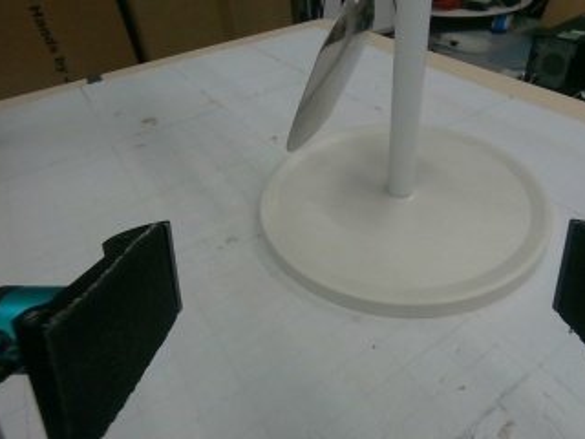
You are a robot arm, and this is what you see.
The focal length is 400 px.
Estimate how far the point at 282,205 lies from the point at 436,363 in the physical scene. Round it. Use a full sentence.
Measured point to point, the point at 436,363 and the point at 282,205 are 15 centimetres apart.
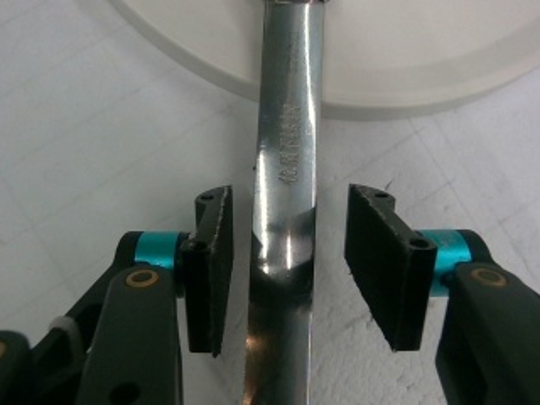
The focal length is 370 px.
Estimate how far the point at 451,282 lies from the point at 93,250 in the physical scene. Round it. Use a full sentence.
Measured point to point, the point at 93,250 and the point at 451,282 are 10 centimetres apart.
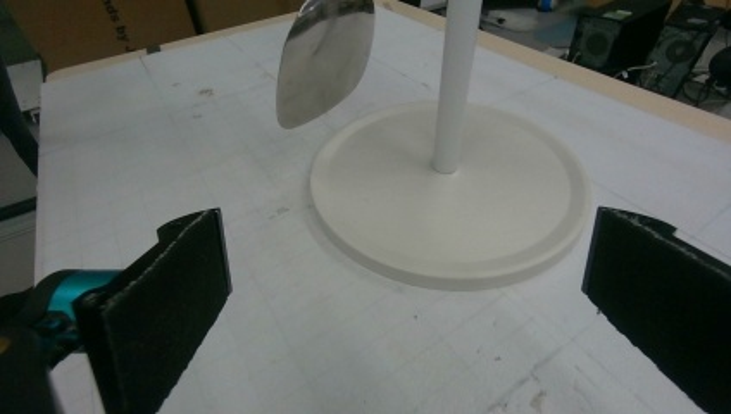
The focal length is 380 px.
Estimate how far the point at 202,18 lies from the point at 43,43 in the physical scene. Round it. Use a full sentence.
Measured point to point, the point at 43,43 and the point at 202,18 are 70 centimetres apart.
